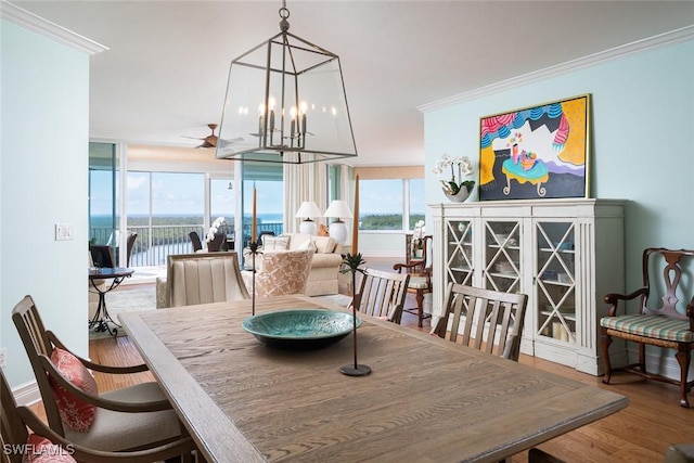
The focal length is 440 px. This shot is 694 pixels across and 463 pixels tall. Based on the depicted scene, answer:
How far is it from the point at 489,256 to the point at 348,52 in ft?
7.25

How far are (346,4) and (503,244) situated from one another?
2451mm

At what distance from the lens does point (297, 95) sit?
5.83 ft

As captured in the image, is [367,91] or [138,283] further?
[138,283]

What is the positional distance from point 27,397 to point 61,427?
181cm

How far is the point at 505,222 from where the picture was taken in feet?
12.9

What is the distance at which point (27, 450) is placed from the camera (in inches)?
43.1

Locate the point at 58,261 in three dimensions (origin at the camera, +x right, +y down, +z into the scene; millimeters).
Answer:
(-1994, 209, 3002)

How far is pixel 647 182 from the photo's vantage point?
3.32m

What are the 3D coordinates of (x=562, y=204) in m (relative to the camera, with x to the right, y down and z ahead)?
(1.71, -0.22, 3.46)

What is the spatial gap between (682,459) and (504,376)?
2.64 ft

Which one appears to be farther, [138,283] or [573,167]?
[138,283]

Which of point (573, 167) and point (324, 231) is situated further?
point (324, 231)

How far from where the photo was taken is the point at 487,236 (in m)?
4.10

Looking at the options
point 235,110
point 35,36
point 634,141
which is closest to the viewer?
point 235,110

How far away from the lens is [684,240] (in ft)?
10.3

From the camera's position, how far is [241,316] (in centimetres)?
213

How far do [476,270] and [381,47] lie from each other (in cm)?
220

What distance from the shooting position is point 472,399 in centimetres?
115

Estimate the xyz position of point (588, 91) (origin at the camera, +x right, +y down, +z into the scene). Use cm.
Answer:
(202, -117, 364)

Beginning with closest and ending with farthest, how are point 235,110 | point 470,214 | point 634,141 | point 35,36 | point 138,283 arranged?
point 235,110 → point 35,36 → point 634,141 → point 470,214 → point 138,283

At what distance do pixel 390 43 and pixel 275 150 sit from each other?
1.99m

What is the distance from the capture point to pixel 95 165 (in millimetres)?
7234
